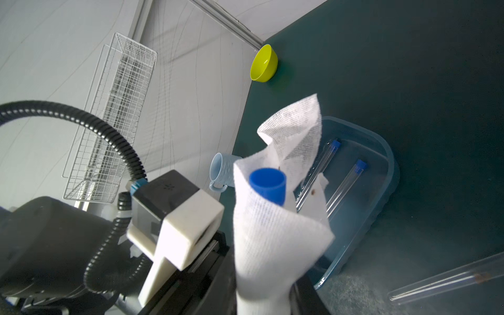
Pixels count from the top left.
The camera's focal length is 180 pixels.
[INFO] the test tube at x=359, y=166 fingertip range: 26 centimeters
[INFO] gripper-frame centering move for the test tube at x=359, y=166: 17 centimeters to the right and 6 centimeters down
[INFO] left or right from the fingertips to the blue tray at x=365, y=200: right
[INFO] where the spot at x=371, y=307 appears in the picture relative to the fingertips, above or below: below
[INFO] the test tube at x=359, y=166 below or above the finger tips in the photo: above
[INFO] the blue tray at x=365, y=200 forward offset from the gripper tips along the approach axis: 16 centimeters
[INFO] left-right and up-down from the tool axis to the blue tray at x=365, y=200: 17 centimeters to the right and 10 centimeters down
